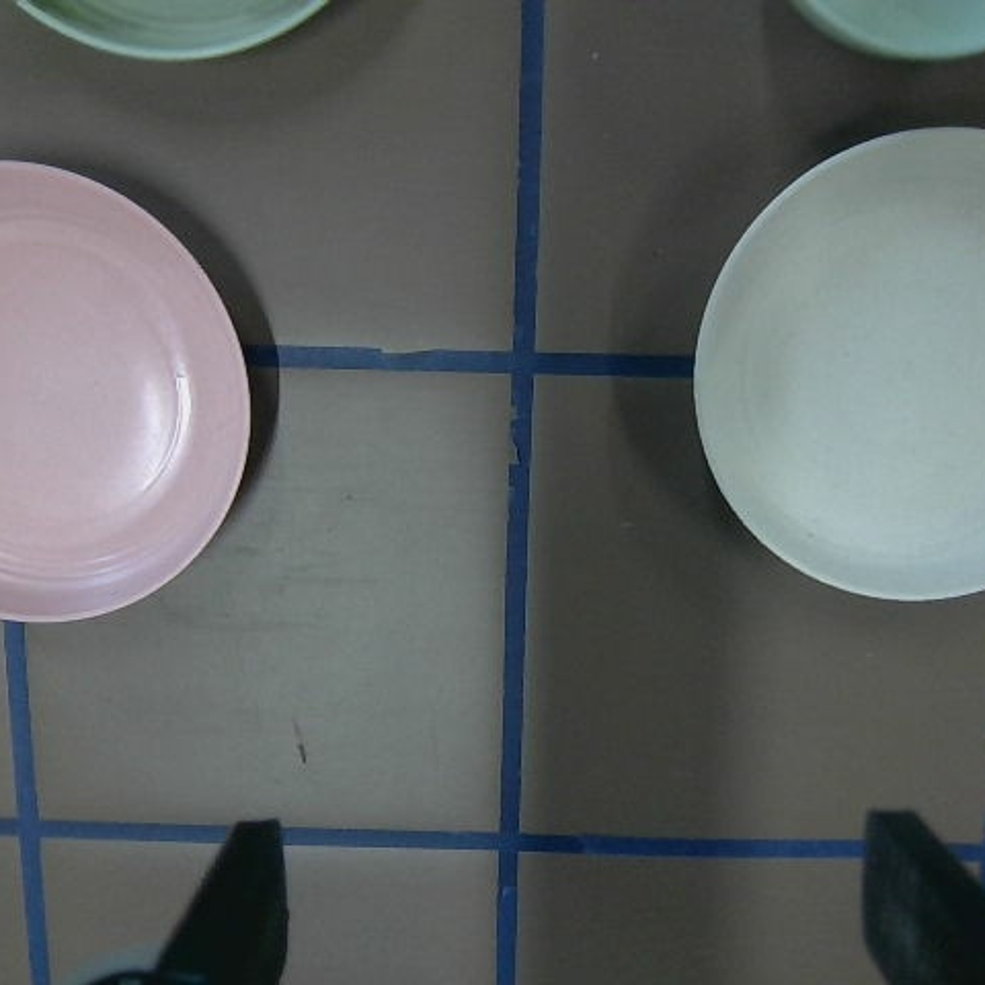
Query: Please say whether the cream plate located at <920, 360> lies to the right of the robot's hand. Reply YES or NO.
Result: YES.
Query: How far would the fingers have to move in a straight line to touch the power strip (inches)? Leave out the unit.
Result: Can't see any power strip.
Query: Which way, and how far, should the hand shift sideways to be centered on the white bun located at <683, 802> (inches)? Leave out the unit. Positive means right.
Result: Not visible.
